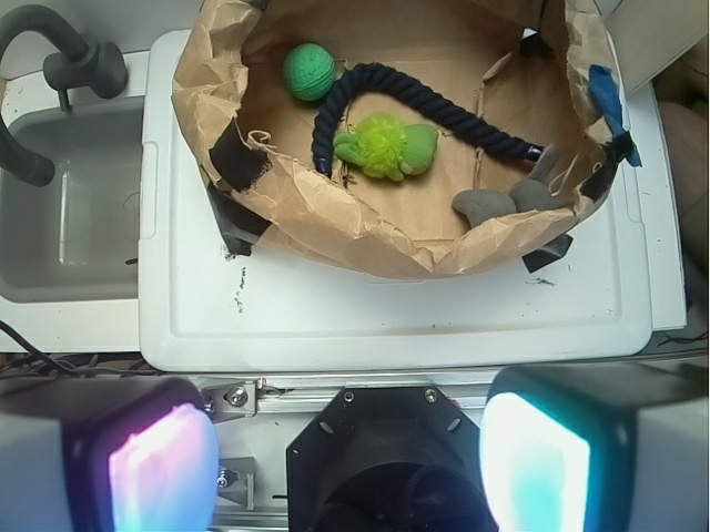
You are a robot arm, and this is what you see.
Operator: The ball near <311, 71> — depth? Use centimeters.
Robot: ~26.4cm
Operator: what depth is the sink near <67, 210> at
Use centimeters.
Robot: ~37.0cm
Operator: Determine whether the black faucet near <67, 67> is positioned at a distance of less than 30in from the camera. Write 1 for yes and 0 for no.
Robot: 1
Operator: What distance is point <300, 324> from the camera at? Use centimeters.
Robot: ~28.8cm
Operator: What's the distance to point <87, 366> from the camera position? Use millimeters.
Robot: ~310mm
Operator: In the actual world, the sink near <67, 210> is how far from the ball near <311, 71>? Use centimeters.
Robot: ~29.9cm
